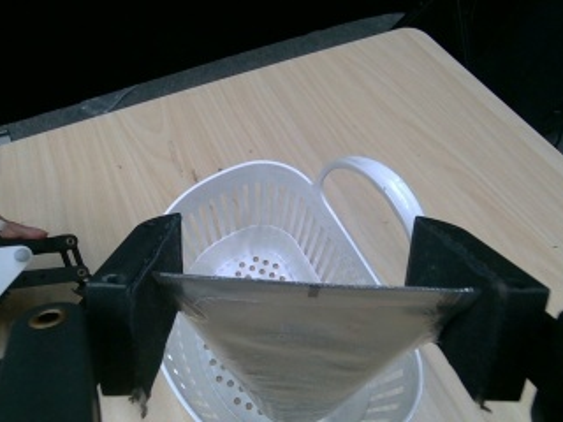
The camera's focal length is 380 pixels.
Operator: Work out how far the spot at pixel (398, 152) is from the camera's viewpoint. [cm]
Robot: about 38.1cm
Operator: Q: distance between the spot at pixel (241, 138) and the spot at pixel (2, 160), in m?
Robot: about 0.230m
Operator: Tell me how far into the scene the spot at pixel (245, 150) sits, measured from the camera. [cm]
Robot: about 37.1cm
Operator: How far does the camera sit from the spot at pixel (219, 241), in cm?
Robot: about 28.0cm
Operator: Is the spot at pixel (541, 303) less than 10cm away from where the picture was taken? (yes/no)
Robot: yes
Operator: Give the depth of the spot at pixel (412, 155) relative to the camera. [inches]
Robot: about 15.0in
